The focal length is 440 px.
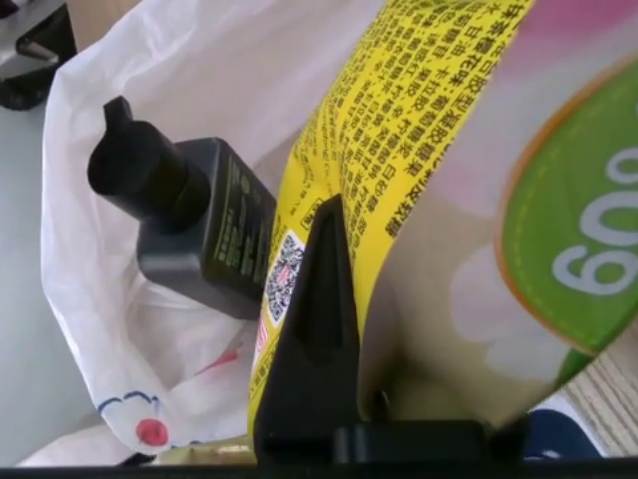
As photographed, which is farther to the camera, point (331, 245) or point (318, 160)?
point (318, 160)

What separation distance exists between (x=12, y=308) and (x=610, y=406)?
4.893 ft

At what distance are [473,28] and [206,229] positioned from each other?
130 millimetres

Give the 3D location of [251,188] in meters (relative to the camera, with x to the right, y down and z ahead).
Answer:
(-0.032, -0.024, 0.206)

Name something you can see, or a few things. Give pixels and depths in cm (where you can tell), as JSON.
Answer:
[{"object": "shopping bag", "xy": [136, 359], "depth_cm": 20.6}, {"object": "snack bag", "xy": [496, 200]}]

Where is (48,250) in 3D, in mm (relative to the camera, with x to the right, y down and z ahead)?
(-132, 6, 210)

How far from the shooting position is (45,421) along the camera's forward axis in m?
1.103

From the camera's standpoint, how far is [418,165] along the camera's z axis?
70 millimetres

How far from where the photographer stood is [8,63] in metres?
1.375

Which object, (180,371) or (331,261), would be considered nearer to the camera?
(331,261)

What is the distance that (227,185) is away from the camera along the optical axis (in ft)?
0.611

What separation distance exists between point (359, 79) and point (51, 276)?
0.182 m

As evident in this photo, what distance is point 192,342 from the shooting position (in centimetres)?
25.8

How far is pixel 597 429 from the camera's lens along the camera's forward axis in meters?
0.203

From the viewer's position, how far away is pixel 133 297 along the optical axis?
0.884ft

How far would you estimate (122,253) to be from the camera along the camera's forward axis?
0.249m

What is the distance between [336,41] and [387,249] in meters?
0.233

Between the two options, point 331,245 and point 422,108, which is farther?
point 331,245
